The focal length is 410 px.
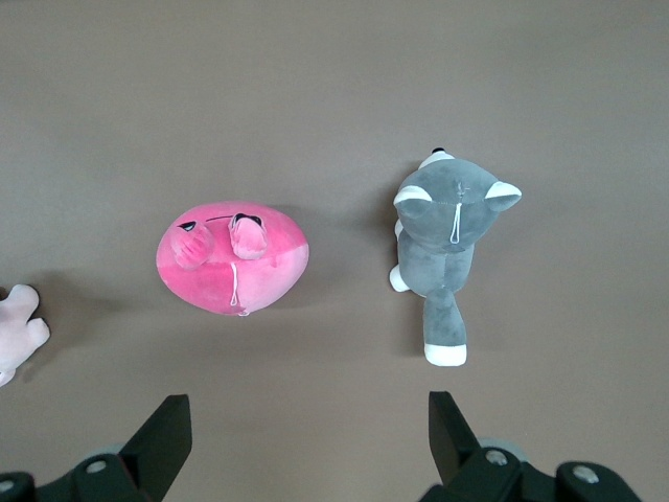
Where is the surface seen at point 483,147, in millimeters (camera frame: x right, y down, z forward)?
(215, -154, 592)

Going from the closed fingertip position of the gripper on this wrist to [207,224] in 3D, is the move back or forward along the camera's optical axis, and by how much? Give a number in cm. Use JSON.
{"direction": "forward", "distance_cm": 28.1}

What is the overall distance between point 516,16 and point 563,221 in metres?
0.305

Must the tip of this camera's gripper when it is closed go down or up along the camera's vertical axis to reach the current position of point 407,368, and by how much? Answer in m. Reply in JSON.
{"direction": "down", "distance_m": 0.117}

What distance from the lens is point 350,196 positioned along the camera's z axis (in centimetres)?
59.6

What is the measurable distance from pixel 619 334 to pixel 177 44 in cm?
78.8

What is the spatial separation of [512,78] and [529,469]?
60.5cm

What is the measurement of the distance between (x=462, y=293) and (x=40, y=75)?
69.4 centimetres

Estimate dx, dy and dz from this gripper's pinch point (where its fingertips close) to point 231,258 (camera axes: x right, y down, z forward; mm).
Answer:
(-105, -53, 282)

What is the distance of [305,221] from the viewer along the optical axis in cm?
59.8

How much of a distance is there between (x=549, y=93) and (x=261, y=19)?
430 mm

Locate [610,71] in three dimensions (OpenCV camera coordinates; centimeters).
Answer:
(39.9, -26.4, 58.4)

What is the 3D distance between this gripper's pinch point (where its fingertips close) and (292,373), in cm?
47.2

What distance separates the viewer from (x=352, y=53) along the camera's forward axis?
1.901 ft

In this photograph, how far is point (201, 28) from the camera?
1.887 ft

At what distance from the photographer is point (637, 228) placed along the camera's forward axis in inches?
23.71

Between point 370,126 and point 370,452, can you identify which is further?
point 370,452

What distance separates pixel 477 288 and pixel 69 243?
0.613 metres

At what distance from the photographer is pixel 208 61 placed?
0.579m

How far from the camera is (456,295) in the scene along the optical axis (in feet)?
1.997

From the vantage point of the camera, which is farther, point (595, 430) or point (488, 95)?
point (595, 430)

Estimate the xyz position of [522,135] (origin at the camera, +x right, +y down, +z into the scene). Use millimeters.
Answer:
(272, -172, 590)

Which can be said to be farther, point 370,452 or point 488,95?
point 370,452

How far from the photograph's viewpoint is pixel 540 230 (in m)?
0.602

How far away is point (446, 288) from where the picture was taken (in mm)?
523
